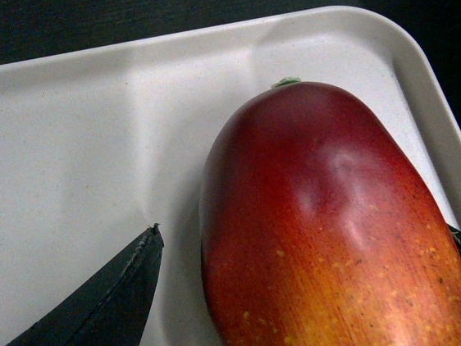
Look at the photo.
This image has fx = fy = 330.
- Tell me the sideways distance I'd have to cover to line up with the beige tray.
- That's 7.1 cm to the left.
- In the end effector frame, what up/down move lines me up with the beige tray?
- Roughly 1.1 cm up.
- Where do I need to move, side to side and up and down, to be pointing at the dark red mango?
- Move the gripper 0.6 cm to the right and 2.4 cm up.
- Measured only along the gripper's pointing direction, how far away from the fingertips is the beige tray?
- Around 3.7 cm to go.
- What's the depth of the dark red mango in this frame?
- Around 6.7 cm.
